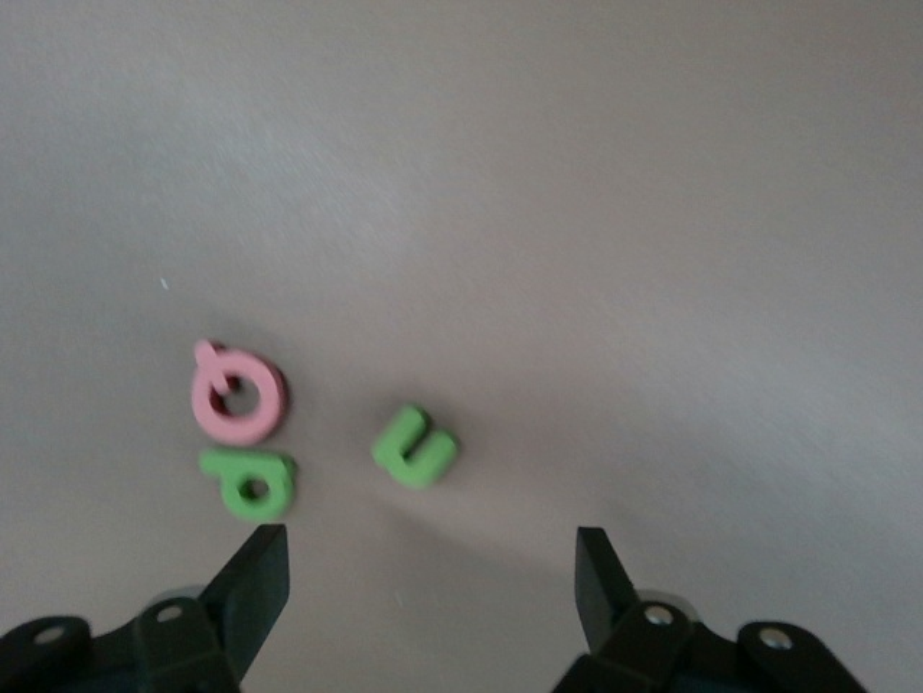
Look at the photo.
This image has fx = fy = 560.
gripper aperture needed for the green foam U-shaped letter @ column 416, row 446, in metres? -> 0.027 metres
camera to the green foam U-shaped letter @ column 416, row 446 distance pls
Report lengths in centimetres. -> 20.8 centimetres
